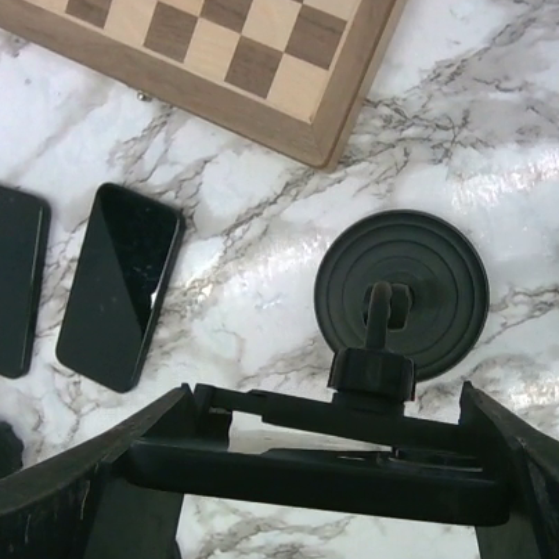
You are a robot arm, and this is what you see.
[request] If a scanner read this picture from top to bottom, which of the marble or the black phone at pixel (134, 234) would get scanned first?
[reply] the marble
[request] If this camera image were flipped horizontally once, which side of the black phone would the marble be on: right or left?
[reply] left
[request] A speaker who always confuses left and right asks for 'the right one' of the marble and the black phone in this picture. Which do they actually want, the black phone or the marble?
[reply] the black phone
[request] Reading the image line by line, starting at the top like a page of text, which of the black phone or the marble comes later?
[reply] the black phone
